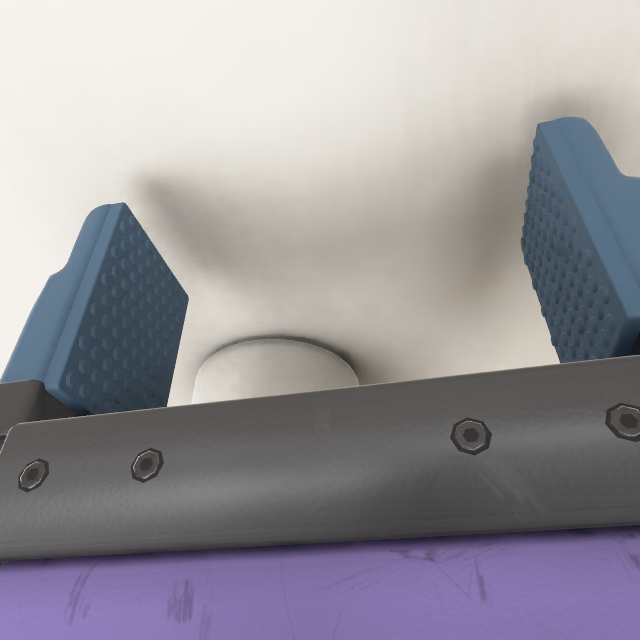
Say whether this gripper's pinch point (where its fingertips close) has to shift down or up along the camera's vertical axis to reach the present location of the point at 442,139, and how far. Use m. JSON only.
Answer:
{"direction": "up", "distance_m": 0.021}

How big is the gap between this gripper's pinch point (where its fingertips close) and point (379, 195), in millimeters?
21

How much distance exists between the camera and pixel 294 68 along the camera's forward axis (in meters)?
0.11

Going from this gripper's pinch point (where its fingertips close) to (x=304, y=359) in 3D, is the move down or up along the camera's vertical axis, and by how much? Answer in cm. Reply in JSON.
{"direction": "down", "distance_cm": 3.9}

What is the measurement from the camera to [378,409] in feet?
0.22

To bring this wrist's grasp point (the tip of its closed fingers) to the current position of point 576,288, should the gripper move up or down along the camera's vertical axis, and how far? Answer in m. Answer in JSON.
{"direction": "down", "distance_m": 0.019}

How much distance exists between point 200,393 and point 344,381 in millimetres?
55

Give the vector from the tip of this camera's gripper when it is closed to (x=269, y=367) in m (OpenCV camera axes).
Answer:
(-0.022, 0.042, 0.054)

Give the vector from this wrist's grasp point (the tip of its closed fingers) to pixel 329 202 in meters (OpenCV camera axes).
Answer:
(0.000, -0.009, 0.014)

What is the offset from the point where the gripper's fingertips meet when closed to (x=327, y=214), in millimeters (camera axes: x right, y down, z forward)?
(-1, -6, 17)

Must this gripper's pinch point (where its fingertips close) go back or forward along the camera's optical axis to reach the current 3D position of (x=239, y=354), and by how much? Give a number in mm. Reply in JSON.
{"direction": "forward", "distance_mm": 60}

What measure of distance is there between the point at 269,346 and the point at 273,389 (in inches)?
0.73

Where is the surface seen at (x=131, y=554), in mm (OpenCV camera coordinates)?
(-24, 30, 65)

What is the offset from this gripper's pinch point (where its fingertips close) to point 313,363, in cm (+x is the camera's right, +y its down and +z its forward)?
(-0.6, 4.1, 6.0)

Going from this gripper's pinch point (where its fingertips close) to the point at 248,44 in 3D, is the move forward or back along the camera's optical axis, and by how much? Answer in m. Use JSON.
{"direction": "back", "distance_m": 0.020}

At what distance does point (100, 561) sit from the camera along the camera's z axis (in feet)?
0.21

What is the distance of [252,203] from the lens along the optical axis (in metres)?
0.14

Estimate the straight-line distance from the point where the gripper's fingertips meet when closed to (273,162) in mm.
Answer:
23

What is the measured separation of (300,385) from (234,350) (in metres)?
0.03

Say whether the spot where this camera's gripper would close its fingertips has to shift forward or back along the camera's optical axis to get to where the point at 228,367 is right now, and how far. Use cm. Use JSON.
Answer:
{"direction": "forward", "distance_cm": 5.9}
